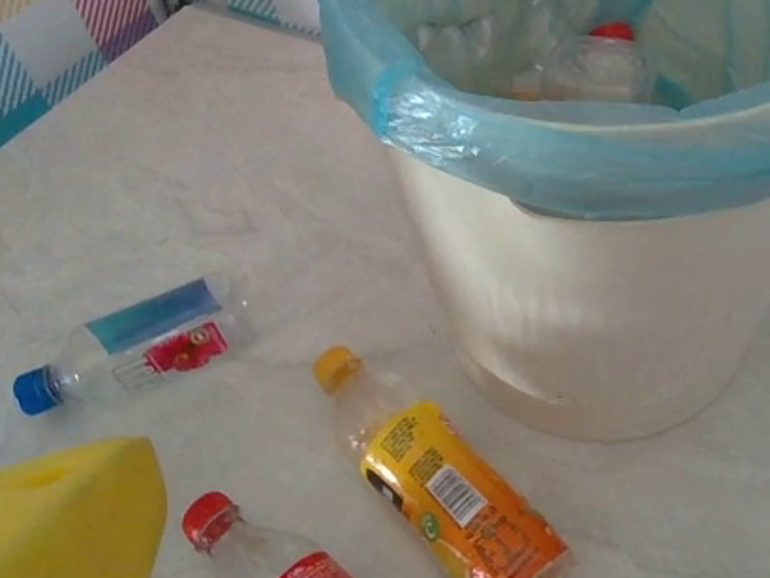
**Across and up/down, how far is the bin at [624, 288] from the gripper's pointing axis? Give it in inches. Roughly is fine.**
Right by 3 inches, down by 4 inches

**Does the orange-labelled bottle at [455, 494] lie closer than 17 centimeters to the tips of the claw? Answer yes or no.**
No

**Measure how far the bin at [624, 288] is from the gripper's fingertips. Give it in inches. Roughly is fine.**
10 inches

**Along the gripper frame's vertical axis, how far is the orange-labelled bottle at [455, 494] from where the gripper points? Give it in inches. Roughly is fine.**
Down by 10 inches

